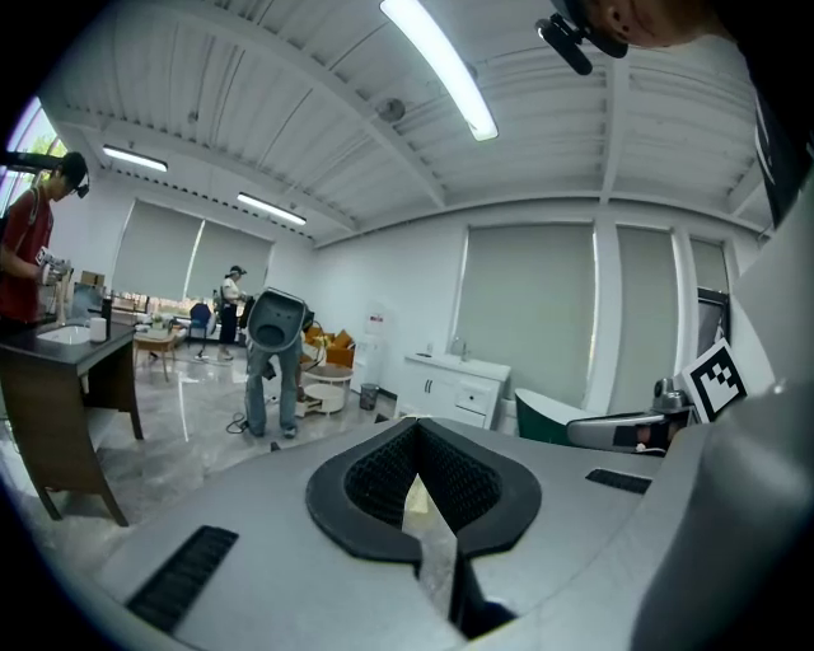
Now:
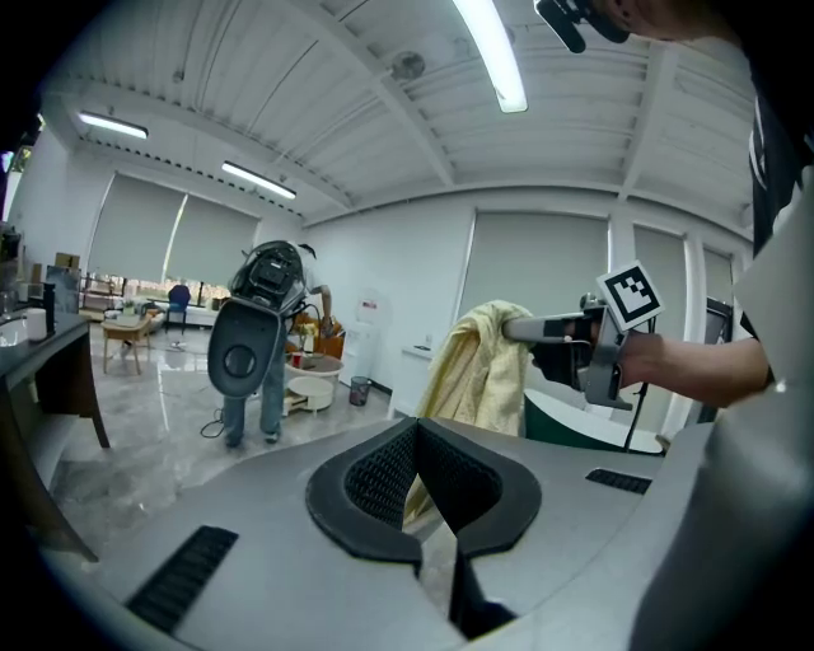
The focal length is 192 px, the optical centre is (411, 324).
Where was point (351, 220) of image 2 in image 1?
[357, 241]
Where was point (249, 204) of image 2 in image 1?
[263, 228]
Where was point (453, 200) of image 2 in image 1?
[447, 219]
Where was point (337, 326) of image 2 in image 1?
[348, 339]
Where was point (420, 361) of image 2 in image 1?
[422, 367]
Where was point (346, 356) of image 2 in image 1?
[356, 366]
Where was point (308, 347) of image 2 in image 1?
[322, 358]
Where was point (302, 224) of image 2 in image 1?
[312, 246]
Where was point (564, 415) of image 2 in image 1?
[556, 412]
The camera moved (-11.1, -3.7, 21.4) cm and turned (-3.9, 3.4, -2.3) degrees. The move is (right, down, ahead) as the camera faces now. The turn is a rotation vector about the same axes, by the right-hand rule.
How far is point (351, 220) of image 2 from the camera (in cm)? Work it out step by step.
Same point in image 1: (357, 241)
Lens distortion: too large to triangulate
Depth ≈ 309.4 cm
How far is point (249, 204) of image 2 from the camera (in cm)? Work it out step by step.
Same point in image 1: (263, 228)
Lens distortion: too large to triangulate
Depth ≈ 279.2 cm
